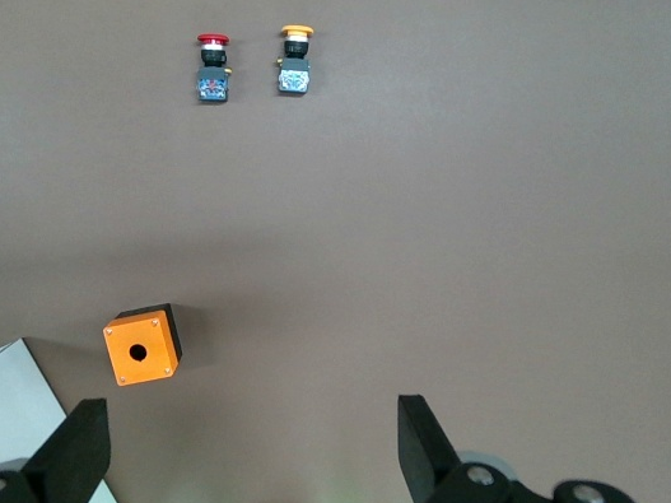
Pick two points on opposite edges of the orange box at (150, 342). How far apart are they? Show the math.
Physical size ≈ 8.6 cm
Opposite edges: (108, 354), (177, 336)
Apparent size = √((177 - 108)² + (354 - 336)²) = 71 px
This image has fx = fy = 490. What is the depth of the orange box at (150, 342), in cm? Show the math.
Distance = focal length × physical size / apparent size = 490 × 8.6 / 71 = 59.4 cm
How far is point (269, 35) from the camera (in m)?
0.612
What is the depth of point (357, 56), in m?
0.617
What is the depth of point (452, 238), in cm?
65.2
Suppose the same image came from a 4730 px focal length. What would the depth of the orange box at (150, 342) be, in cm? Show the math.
Distance = focal length × physical size / apparent size = 4730 × 8.6 / 71 = 572.9 cm
